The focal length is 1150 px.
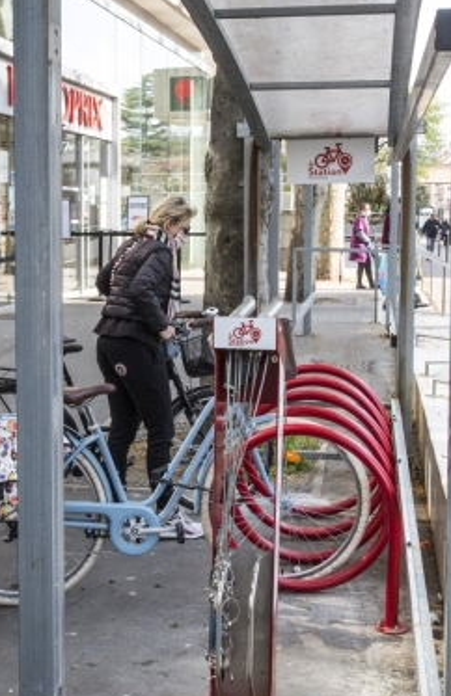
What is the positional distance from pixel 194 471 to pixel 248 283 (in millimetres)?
2811

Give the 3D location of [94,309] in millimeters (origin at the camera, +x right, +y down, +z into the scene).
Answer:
(-2040, -593, 17857)

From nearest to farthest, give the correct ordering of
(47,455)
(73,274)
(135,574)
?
(47,455) < (135,574) < (73,274)

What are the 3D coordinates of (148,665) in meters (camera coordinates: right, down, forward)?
(-0.29, 1.19, 4.37)

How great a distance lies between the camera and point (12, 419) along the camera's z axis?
470 cm

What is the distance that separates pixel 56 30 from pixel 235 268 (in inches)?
220

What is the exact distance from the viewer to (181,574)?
5.43m

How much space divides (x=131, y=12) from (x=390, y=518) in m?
20.7

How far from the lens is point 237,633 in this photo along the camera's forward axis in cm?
361

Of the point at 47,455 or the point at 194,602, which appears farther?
the point at 194,602

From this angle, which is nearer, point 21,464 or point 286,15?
point 21,464

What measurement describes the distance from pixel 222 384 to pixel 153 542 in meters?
1.46

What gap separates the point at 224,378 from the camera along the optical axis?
390 cm

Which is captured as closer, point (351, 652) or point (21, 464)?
point (21, 464)

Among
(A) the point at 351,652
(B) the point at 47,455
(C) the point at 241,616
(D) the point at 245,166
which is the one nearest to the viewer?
(B) the point at 47,455

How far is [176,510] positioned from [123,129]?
18400 millimetres

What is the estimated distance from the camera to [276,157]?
8954 mm

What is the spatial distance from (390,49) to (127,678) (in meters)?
3.26

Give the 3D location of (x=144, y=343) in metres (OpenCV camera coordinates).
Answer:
(-0.41, -0.02, 5.87)

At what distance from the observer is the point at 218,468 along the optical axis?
380 cm

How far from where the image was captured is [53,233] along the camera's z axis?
2.82 meters

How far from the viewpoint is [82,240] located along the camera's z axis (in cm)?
2035

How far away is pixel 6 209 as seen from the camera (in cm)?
1663
